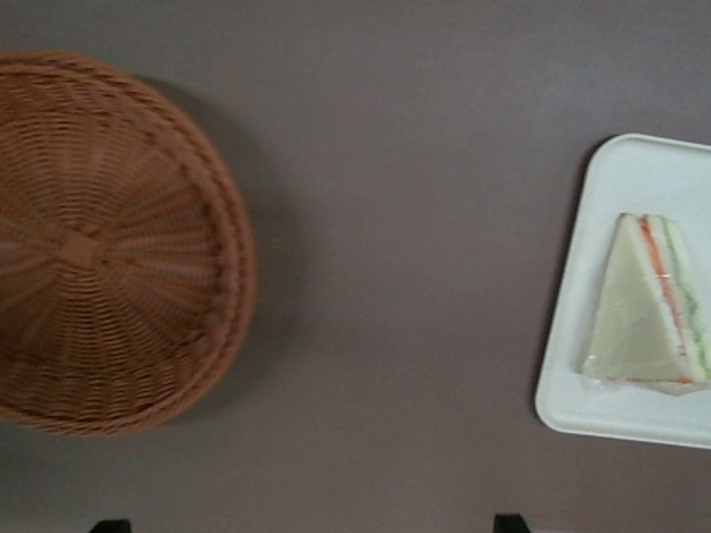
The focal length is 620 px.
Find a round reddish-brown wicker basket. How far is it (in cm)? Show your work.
Position in the image: (72, 277)
Edge pixels: (71, 54), (71, 432)
Size in pixels = 432 - 54 = 378 px
Actual size: about 28.7 cm
Distance = focal length * actual size / size in pixels = 620 * 28.7 / 378 = 47.1 cm
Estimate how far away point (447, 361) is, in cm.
55.0
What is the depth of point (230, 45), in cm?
47.2
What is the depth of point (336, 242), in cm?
51.7
